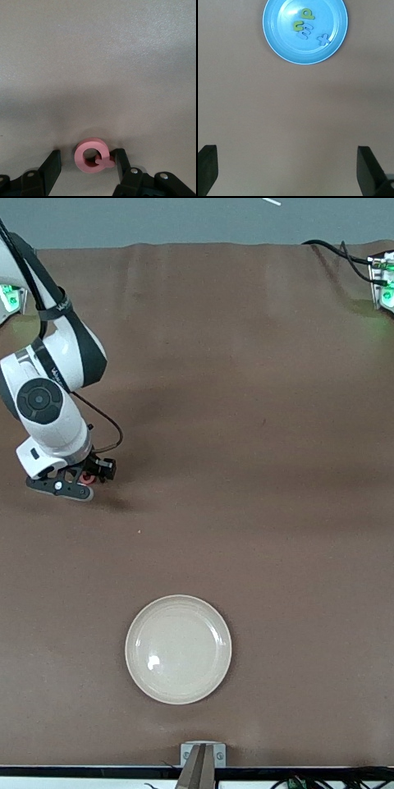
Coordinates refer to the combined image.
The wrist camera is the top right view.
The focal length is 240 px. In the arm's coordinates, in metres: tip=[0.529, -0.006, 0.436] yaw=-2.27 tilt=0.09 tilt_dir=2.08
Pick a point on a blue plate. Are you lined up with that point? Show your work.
Blue plate: at (281, 40)
Spot straight below the gripper: (303, 66)
Gap right in the picture ≈ -0.052 m
Gap up in the picture ≈ 0.063 m
Picture right, in the arm's axes = (cos(yaw), sin(yaw)) = (cos(-2.27), sin(-2.27)) = (-0.644, -0.765)
Picture up, in the arm's axes = (-sin(yaw), cos(yaw)) = (0.765, -0.644)
Move = gap right × picture right + gap up × picture up = -0.052 × (-0.644, -0.765) + 0.063 × (0.765, -0.644) = (0.082, -0.001) m
Goal = tip + move = (0.529, -0.006) + (0.082, -0.001) = (0.611, -0.007) m
Distance to move = √(0.082² + (-0.001)²) = 0.082 m
Lined up (within 0.02 m)? 0.082 ≥ 0.02, so no
